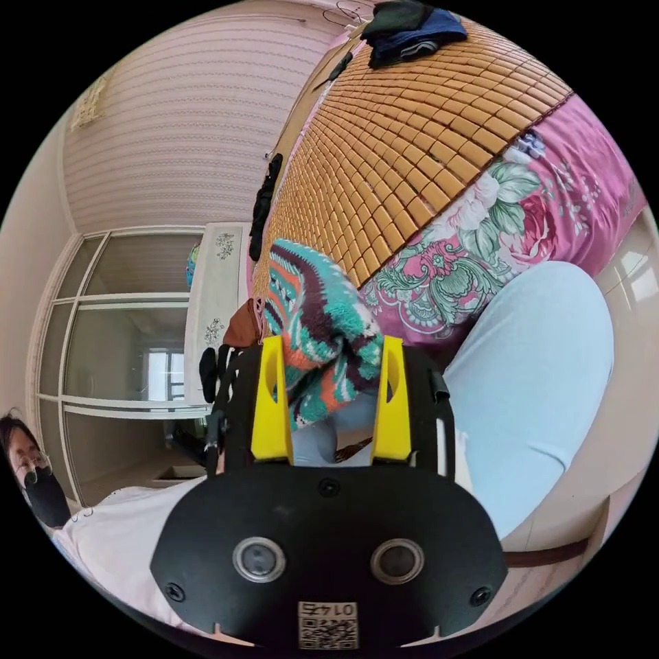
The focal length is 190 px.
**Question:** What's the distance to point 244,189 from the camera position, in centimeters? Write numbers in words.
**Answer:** One hundred forty-five centimetres.

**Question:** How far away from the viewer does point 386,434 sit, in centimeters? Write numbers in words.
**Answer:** Six centimetres.

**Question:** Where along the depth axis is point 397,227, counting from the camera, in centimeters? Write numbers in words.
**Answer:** Twenty-one centimetres.

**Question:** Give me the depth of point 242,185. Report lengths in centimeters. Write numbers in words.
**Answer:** One hundred forty-one centimetres.

